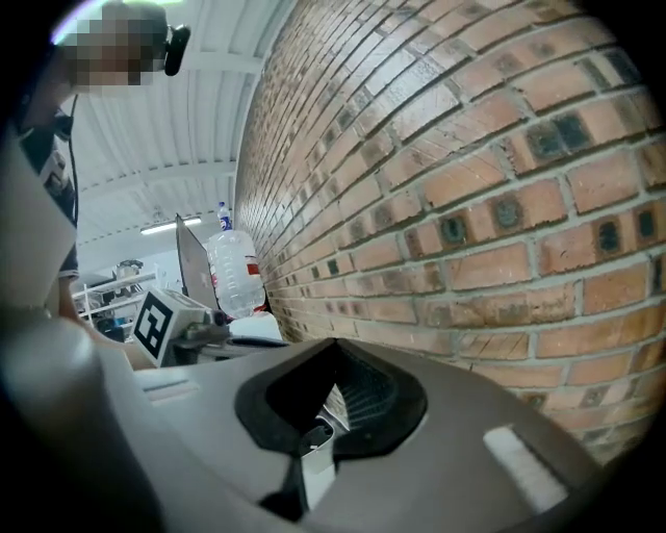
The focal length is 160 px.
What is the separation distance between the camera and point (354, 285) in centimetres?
38.1

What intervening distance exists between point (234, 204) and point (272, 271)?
2.147 meters

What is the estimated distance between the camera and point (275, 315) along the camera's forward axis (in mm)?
1268

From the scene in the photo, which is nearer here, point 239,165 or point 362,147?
point 362,147

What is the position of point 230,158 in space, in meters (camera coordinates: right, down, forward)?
(-1.558, -1.537, 1.818)

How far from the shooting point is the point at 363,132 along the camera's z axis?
255mm

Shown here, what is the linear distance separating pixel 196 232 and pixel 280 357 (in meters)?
4.007

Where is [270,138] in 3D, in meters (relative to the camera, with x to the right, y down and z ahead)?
(-0.325, -0.610, 0.625)

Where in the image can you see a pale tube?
[315,450]

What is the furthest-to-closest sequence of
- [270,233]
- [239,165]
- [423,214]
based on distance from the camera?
[239,165]
[270,233]
[423,214]

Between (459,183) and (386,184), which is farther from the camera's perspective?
(386,184)

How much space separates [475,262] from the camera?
17.3 centimetres

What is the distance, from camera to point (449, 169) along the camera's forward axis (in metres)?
0.170

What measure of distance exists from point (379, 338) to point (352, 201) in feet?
1.063

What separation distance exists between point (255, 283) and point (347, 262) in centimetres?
57.7

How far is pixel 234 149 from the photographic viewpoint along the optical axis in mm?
1686

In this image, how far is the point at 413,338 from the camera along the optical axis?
274 mm

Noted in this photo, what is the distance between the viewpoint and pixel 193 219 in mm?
2325
